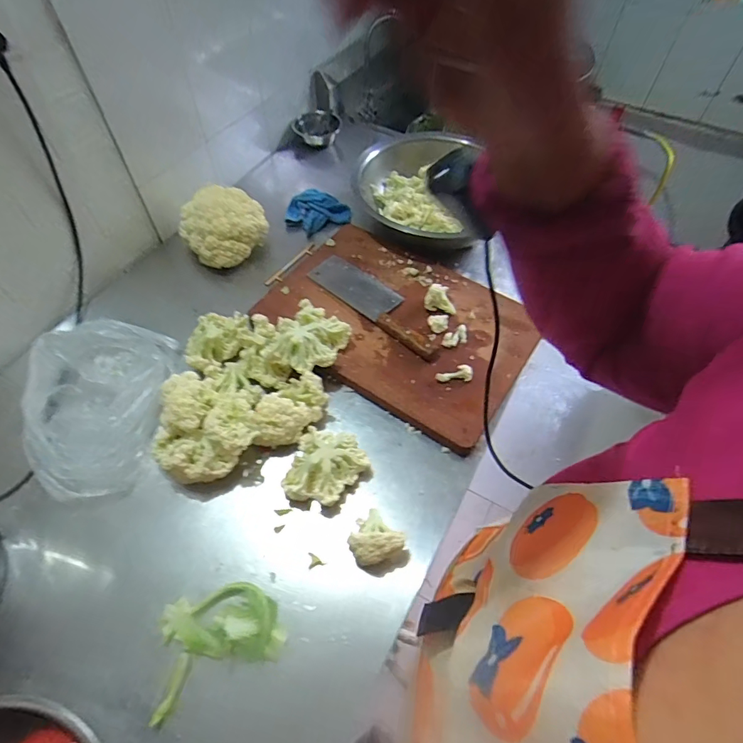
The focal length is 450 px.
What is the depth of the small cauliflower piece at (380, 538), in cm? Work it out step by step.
Endpoints: (393, 529), (358, 566)
True span ≈ 7.0 cm
Span in pixels = √((393 − 358)² + (566 − 529)²) = 51 px
Depth = focal length × true span ÷ span in pixels = 450 × 7.0 ÷ 51 = 61.8 cm
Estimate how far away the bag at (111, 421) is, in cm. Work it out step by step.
Endpoints: (98, 319), (98, 497)
True span ≈ 28.5 cm
Span in pixels = 497 − 319 = 178 px
Depth = focal length × true span ÷ span in pixels = 450 × 28.5 ÷ 178 = 72.1 cm
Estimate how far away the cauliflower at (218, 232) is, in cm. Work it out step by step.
Endpoints: (178, 227), (269, 227)
True span ≈ 18.9 cm
Span in pixels = 269 − 178 = 91 px
Depth = focal length × true span ÷ span in pixels = 450 × 18.9 ÷ 91 = 93.5 cm
